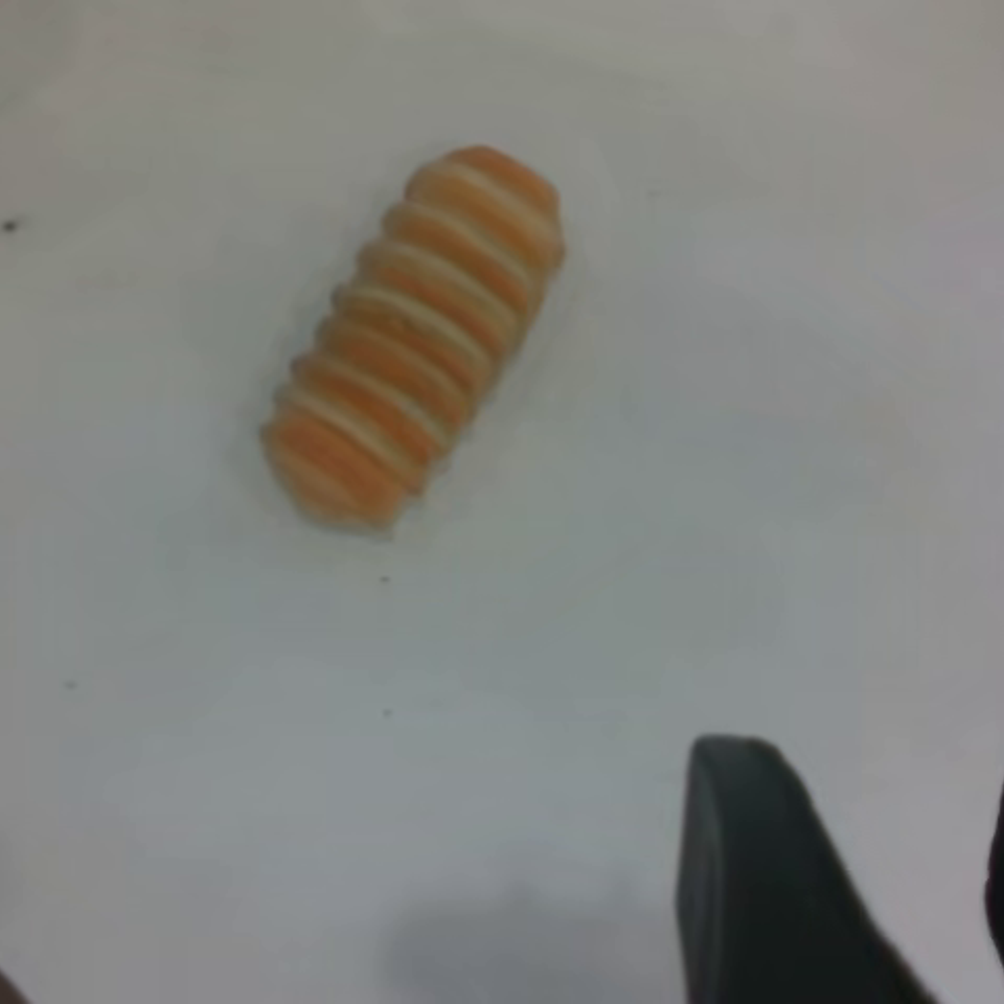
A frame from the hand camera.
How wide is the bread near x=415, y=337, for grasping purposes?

It measures about 6.1 cm.

